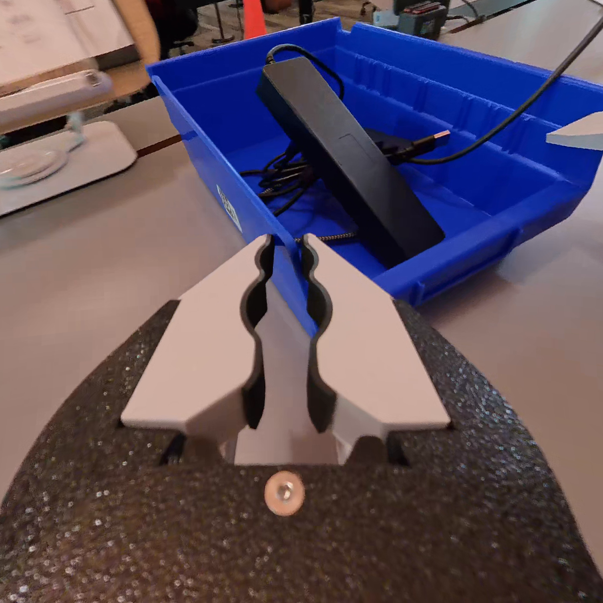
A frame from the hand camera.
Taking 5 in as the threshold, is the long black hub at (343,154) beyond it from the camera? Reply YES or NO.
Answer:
YES
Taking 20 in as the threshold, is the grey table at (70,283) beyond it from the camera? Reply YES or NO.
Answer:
NO
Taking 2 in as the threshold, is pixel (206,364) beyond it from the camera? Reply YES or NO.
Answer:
YES
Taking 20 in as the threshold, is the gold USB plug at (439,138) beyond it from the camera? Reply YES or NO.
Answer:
NO
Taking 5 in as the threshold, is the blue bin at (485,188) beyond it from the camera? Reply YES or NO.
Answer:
YES
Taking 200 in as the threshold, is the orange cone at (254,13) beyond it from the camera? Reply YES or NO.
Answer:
NO
